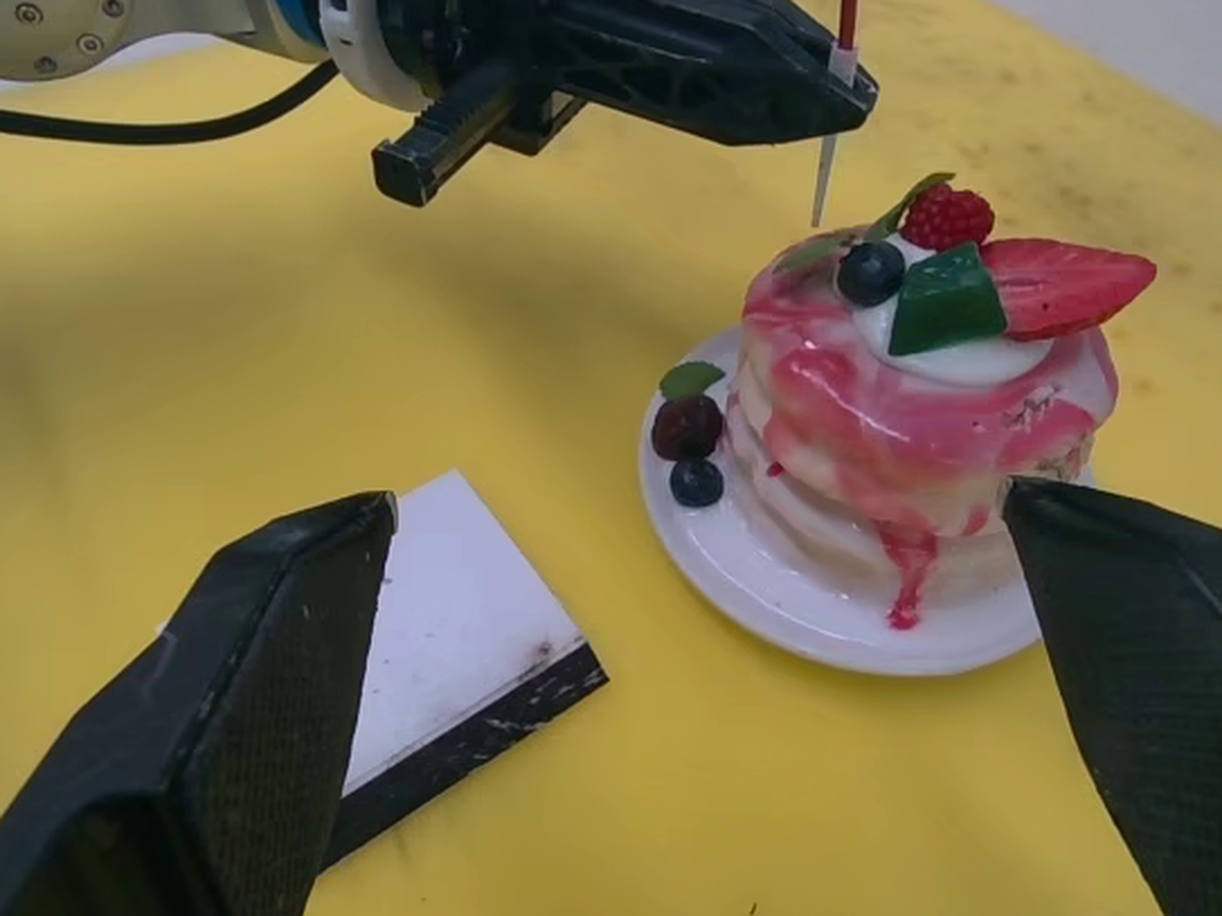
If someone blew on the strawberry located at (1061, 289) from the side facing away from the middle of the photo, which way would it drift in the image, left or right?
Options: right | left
left
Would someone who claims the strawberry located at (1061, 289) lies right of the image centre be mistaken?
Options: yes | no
no
